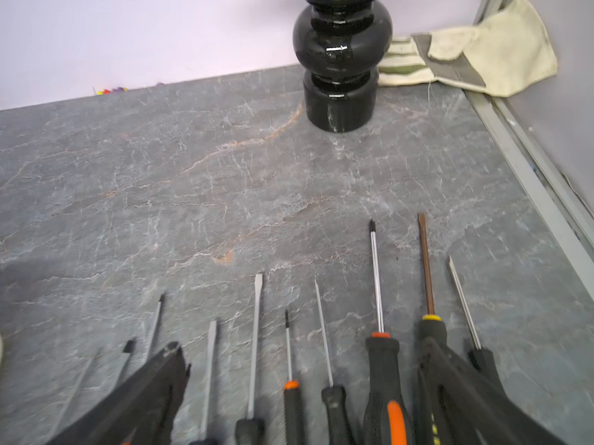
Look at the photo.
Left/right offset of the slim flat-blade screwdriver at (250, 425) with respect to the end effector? My estimate is 0.04 metres left.
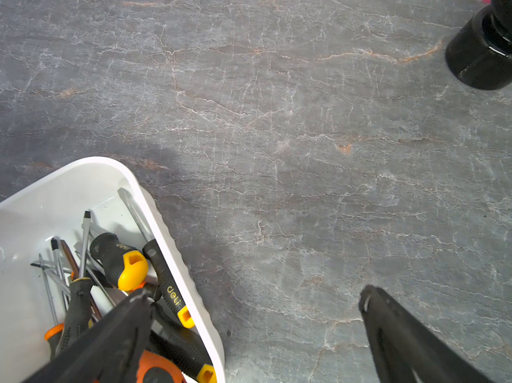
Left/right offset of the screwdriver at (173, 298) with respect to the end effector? My estimate is 0.07 metres left.
